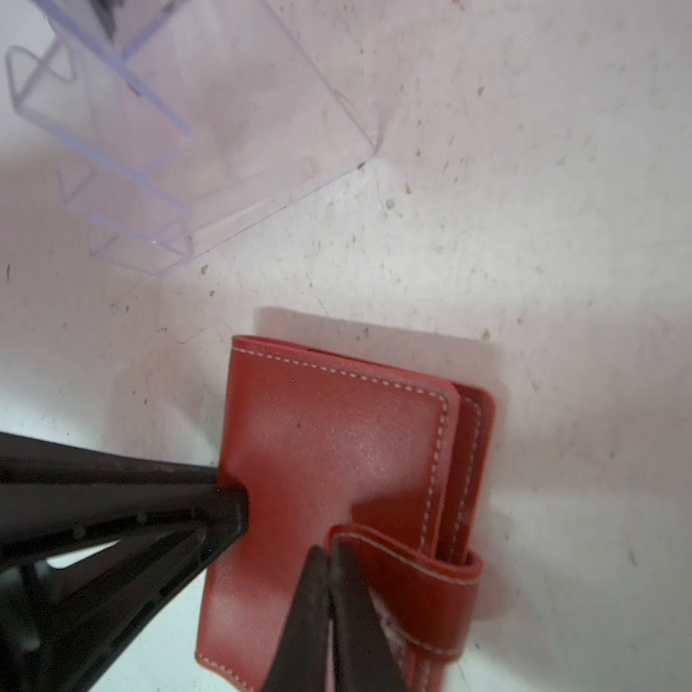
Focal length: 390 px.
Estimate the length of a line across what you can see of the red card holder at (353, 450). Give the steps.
Actual size ~ 6.4 cm
Opposite edges: (249, 514), (468, 539)
Size in the image = sqrt((468 - 249)**2 + (539 - 514)**2) = 220 px
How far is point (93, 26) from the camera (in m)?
0.064
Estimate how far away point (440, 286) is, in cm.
10.7
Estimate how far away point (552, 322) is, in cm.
9.5
